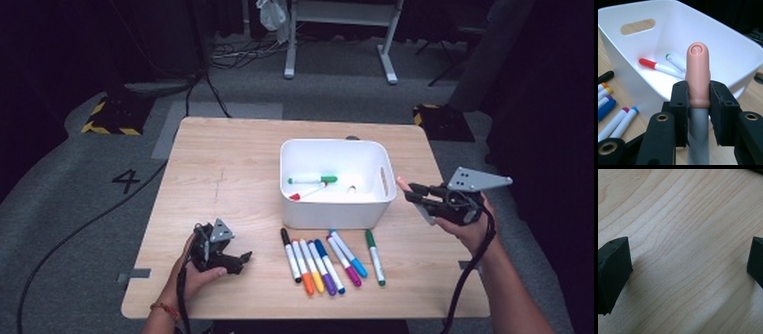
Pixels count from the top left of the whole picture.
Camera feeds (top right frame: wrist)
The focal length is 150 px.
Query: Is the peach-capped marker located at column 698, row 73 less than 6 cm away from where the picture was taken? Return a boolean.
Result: False
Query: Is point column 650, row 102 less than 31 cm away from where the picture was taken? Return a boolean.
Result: True
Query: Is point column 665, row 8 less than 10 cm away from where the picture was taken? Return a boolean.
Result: False
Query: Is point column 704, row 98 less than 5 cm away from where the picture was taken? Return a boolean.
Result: False
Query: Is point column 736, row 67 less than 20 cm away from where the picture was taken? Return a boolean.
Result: False
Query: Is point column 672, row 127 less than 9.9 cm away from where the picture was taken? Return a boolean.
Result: True
